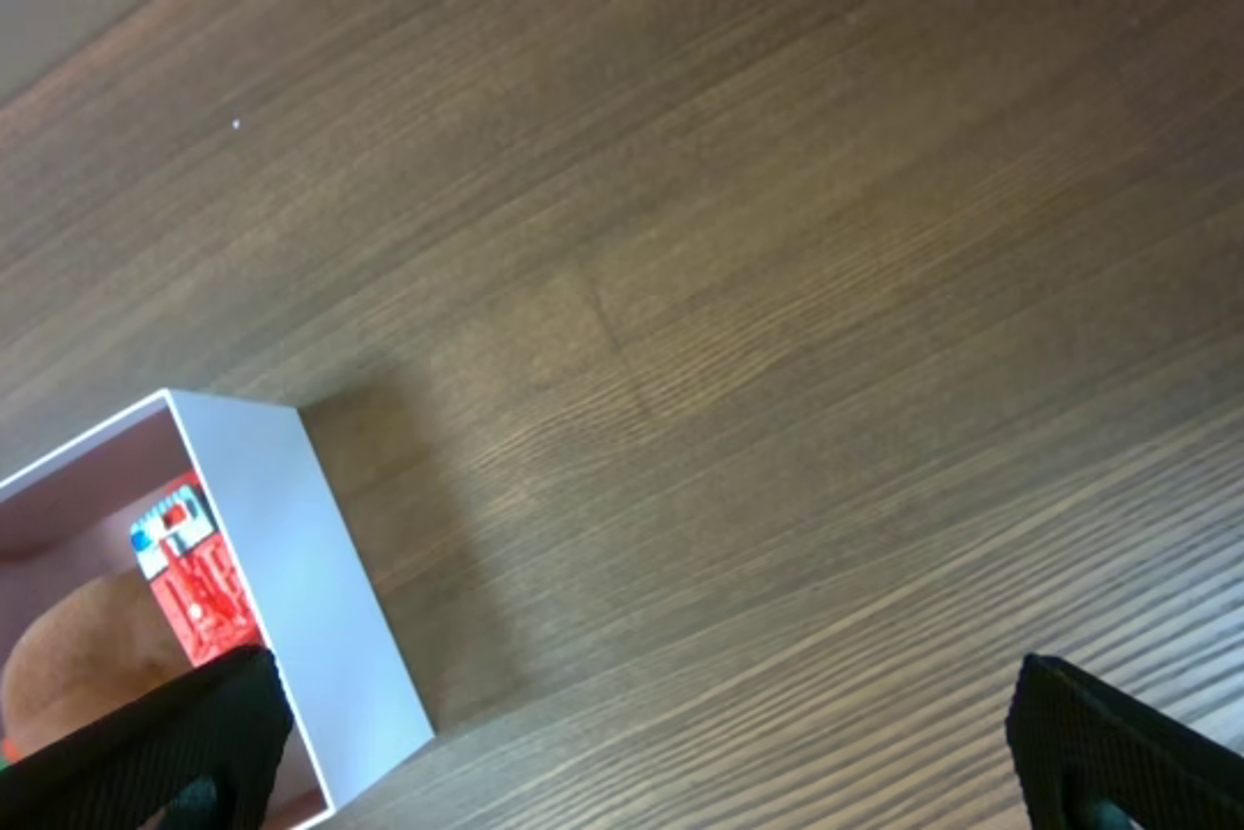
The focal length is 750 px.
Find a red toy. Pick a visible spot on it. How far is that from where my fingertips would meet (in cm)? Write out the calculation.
Where the fingertips would meet: at (643, 686), depth ≈ 9.5 cm
Red toy: at (178, 542), depth ≈ 33.4 cm
Ahead = object depth - fingertip depth = 33.4 - 9.5 = 23.9 cm
Right of the fingertips ≈ -21.0 cm
Down from the fingertips ≈ 2.4 cm
Total distance = √(ahead² + right² + down²) = √(23.9² + (-21.0)² + 2.4²) = 31.9 cm
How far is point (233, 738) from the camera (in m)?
0.08
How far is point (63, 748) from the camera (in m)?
0.07
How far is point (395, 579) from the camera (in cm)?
38.9
